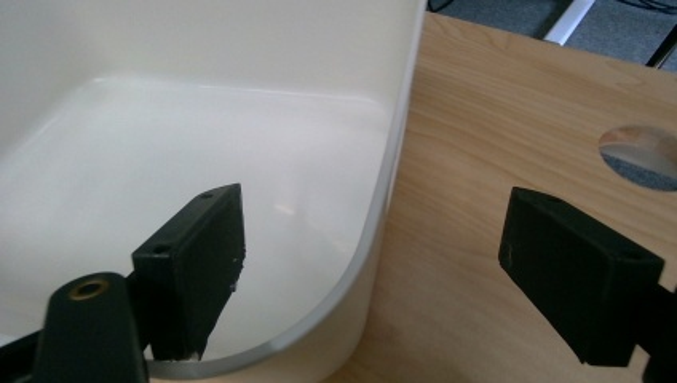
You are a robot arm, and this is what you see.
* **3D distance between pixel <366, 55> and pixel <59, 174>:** 216 mm
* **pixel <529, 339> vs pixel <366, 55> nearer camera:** pixel <529, 339>
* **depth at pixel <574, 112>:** 218 mm
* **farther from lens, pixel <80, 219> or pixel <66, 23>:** pixel <66, 23>
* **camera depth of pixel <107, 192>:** 218 mm
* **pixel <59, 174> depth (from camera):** 227 mm
